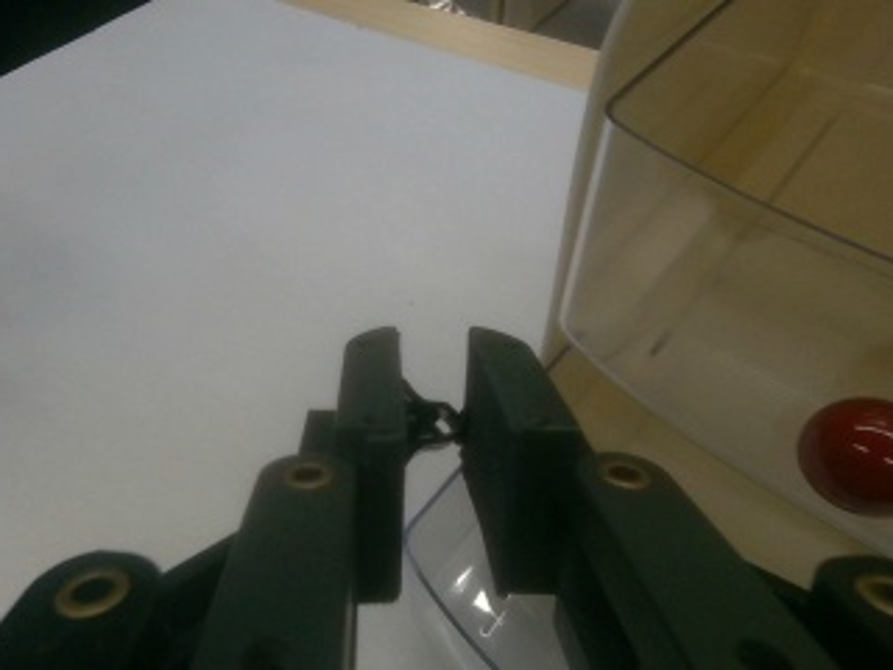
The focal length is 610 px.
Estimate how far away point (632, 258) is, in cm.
15.8
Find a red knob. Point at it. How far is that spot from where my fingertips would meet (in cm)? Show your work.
Where the fingertips would meet: at (426, 370), depth: about 11.2 cm
Red knob: at (874, 453), depth: about 8.5 cm
Ahead = object depth - fingertip depth = 8.5 - 11.2 = -2.7 cm
Right of the fingertips: about 6.1 cm
Down from the fingertips: about 1.0 cm
Distance = sqrt(ahead^2 + right^2 + down^2) = sqrt((-2.7)^2 + 6.1^2 + 1.0^2) = 6.7 cm
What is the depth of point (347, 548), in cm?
5.9
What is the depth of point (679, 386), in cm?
13.7
